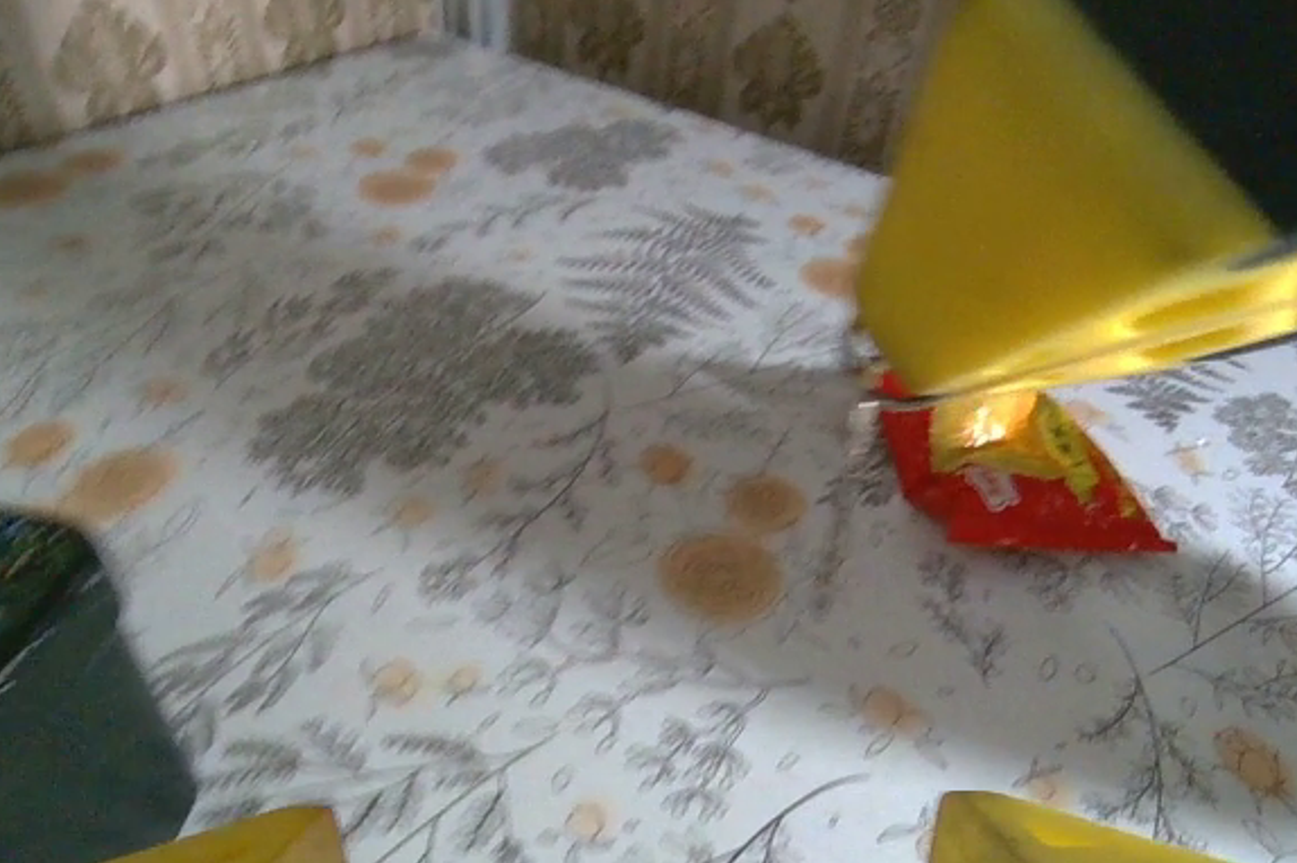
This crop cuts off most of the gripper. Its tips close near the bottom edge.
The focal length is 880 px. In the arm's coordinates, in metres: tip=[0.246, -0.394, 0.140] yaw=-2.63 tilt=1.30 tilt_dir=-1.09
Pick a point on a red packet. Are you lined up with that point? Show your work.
Red packet: pixel (1036, 486)
Going straight down, the gripper lands: below the picture
Gap right in the picture ≈ 0.148 m
Gap up in the picture ≈ 0.184 m
Picture right, in the arm's axes = (cos(yaw), sin(yaw)) = (cos(-2.63), sin(-2.63)) = (-0.872, -0.490)
Picture up, in the arm's axes = (-sin(yaw), cos(yaw)) = (0.490, -0.872)
Move = gap right × picture right + gap up × picture up = 0.148 × (-0.872, -0.490) + 0.184 × (0.490, -0.872) = (-0.039, -0.233) m
Goal = tip + move = (0.246, -0.394) + (-0.039, -0.233) = (0.207, -0.627) m
Length of the move = √((-0.039)² + (-0.233)²) = 0.236 m
Lined up (within 0.02 m)? 0.236 ≥ 0.02, so no
